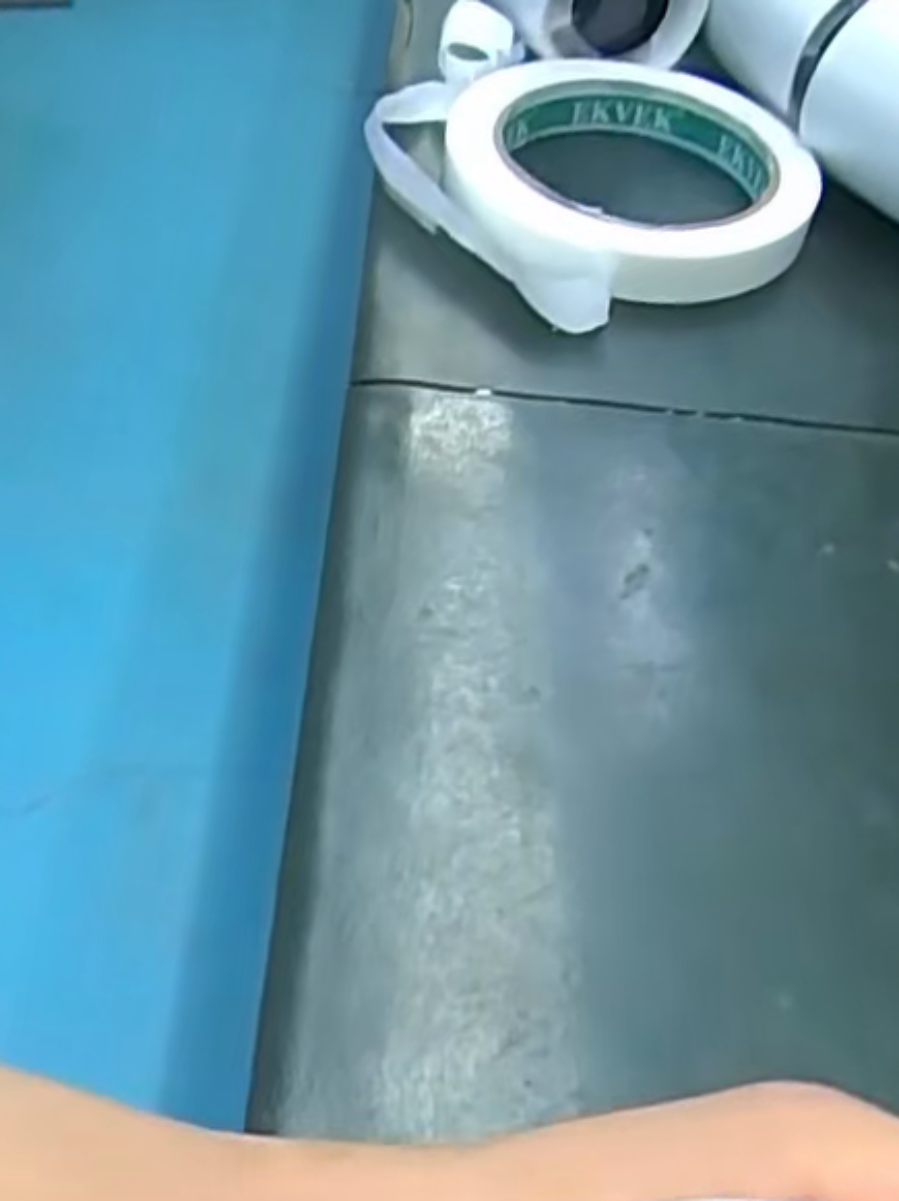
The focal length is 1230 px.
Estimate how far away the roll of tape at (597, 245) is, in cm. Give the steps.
Endpoints: (418, 223), (806, 151)
Physical size: about 11.4 cm
Apparent size = sqrt((806 - 418)^2 + (223 - 151)^2) = 395 px
Depth = focal length * physical size / apparent size = 1230 * 11.4 / 395 = 35.5 cm
